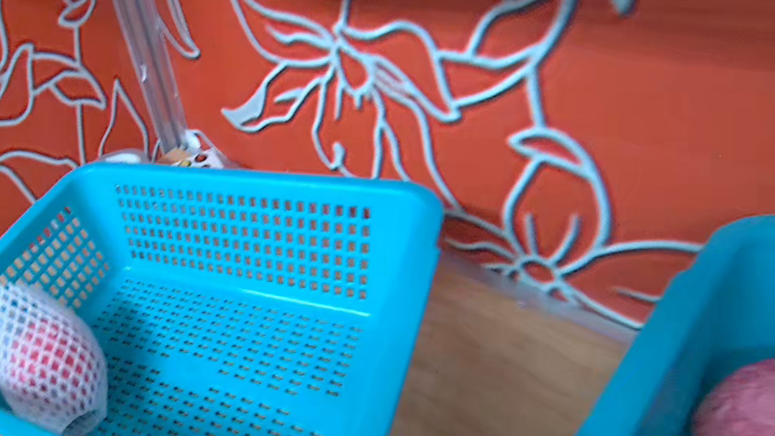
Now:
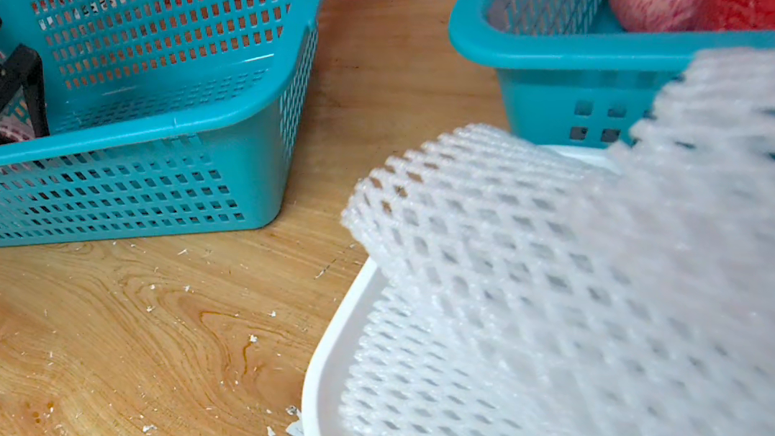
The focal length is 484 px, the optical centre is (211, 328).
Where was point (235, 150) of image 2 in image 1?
out of view
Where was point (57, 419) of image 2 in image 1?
out of view
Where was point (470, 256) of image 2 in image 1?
out of view
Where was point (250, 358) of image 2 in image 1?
out of view
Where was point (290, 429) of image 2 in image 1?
out of view
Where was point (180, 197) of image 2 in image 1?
out of view
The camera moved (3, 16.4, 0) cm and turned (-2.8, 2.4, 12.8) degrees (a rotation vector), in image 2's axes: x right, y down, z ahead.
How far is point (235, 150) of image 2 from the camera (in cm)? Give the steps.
In image 1: out of view, so can't triangulate
Depth ≈ 25.2 cm
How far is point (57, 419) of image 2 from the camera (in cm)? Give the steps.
In image 1: out of view, so can't triangulate
Depth ≈ 29.9 cm
